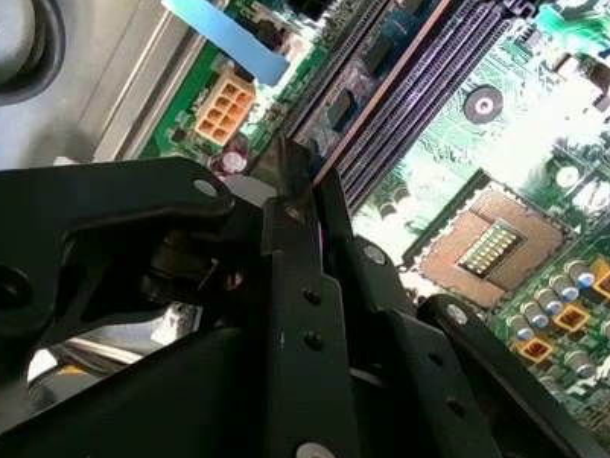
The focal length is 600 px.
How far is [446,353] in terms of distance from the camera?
0.098 m

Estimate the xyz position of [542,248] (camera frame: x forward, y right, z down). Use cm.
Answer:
(21.3, 8.2, 0.7)

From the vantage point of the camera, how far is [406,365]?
9.0cm

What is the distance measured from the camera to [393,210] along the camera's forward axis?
7.91 inches

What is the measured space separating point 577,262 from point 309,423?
177mm

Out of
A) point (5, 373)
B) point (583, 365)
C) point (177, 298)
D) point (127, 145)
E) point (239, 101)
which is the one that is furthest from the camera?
point (583, 365)

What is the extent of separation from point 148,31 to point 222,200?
8.8 centimetres

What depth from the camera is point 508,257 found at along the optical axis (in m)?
0.213

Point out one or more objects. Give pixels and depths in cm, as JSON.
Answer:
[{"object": "ram", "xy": [394, 75], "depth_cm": 16.0}]

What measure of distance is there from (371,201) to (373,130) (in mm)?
28

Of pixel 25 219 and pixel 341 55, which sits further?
pixel 341 55

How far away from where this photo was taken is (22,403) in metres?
0.068

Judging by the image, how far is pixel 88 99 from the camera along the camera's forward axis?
185 millimetres

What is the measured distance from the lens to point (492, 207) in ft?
0.663

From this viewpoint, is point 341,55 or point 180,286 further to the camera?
point 341,55

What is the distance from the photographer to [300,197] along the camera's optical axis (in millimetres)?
137

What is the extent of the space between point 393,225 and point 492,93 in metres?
0.053

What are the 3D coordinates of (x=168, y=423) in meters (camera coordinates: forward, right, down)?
(0.069, -0.016, 0.022)
